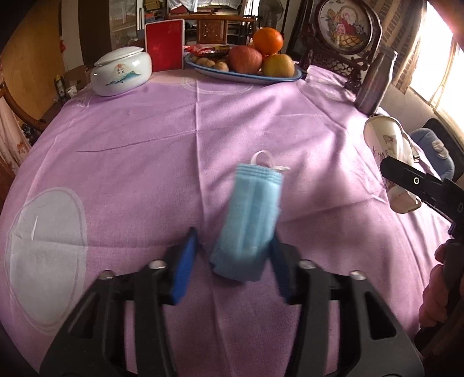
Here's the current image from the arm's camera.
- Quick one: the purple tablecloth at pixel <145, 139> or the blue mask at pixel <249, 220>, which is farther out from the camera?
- the purple tablecloth
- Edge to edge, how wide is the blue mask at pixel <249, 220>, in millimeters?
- The blue mask at pixel <249, 220>: about 32 mm.
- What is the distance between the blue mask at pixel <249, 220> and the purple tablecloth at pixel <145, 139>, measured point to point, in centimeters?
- I get 15.7 cm.
